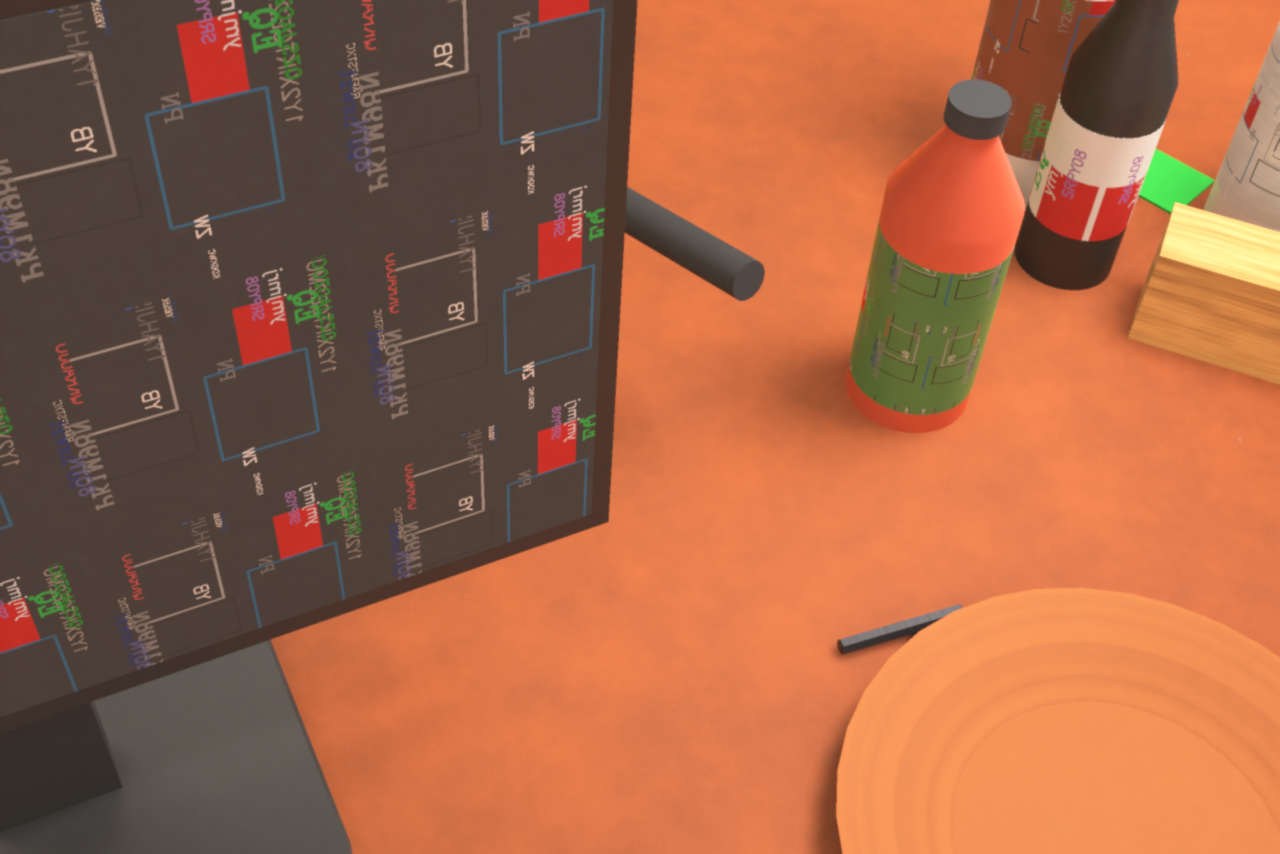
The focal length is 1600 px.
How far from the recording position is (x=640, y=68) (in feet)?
3.60

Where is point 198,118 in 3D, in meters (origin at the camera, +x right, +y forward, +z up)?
(-0.130, 0.470, 0.091)

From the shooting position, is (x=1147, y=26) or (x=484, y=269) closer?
(x=484, y=269)

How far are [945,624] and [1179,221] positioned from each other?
0.993 ft

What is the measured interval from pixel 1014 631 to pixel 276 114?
460 mm

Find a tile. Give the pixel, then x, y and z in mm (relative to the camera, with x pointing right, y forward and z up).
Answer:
(1171, 182), at (346, 1040, 159)

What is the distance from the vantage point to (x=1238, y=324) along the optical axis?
90.7 cm

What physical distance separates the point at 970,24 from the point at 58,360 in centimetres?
81.6

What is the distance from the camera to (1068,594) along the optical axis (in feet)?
2.59

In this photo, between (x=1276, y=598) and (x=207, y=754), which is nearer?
(x=207, y=754)

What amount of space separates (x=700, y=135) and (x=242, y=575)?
532mm

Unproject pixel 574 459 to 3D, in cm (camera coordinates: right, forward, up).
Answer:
(-2.7, 66.9, -1.4)

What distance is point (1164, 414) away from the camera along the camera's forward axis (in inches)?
35.59

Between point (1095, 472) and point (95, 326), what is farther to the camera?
point (1095, 472)

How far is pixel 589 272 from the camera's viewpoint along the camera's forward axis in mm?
592

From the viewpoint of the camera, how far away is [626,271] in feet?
3.15

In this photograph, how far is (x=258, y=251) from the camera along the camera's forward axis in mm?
515

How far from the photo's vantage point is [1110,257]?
959 millimetres
